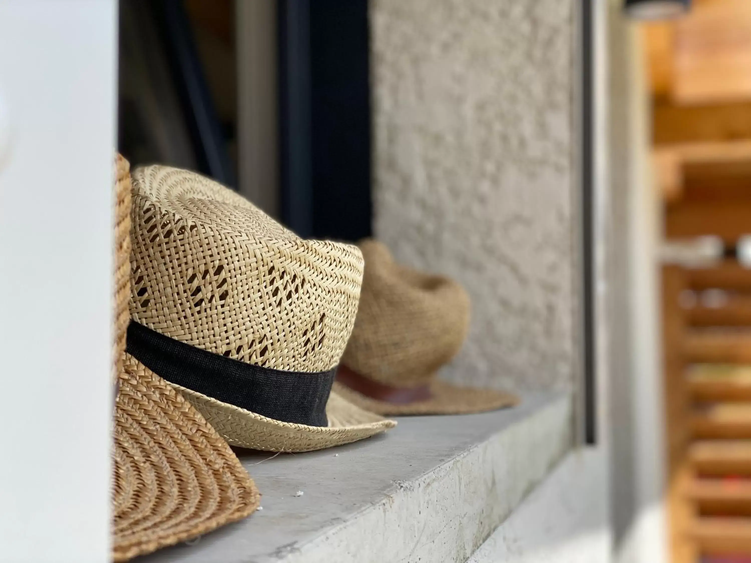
**The straw fedora hat at pixel (242, 314) to the spot at pixel (66, 153), how far?
Options: 26.5 cm | 10.0 cm | 16.3 cm**
26.5 cm

**Which has the lower depth value, the spot at pixel (148, 328) or the spot at pixel (66, 153)?
Options: the spot at pixel (148, 328) | the spot at pixel (66, 153)**
the spot at pixel (66, 153)

**How far off is the straw fedora hat at pixel (242, 314) from whoever took this picture?
Options: 16.3 cm | 7.8 cm | 71.5 cm | 34.1 cm**
71.5 cm

